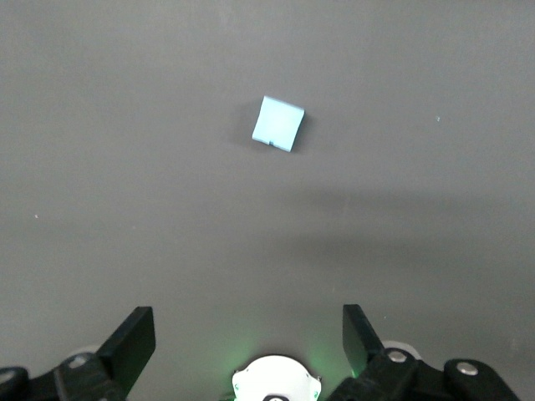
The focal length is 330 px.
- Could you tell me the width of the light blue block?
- Best guess: 5.9 centimeters.
